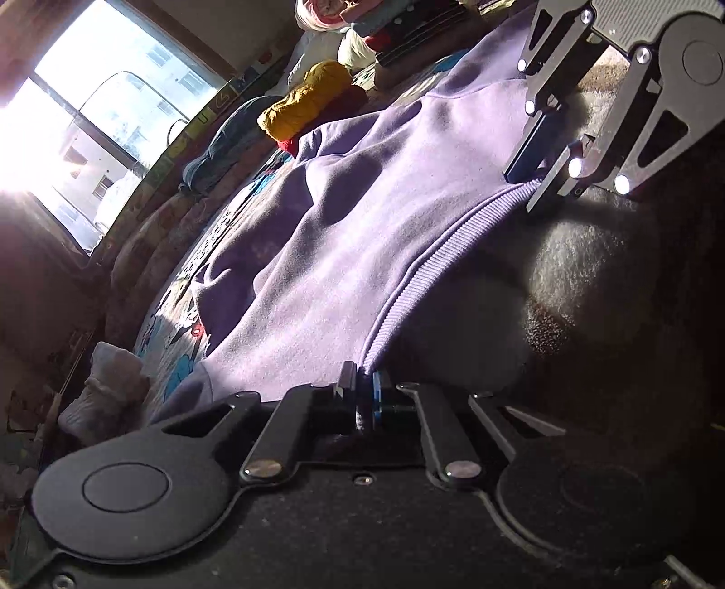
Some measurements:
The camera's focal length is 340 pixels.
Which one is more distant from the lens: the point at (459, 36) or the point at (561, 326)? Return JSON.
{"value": "point at (459, 36)"}
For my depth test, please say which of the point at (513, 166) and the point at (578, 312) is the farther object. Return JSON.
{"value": "point at (513, 166)"}
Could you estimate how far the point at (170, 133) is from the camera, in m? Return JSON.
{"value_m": 1.444}
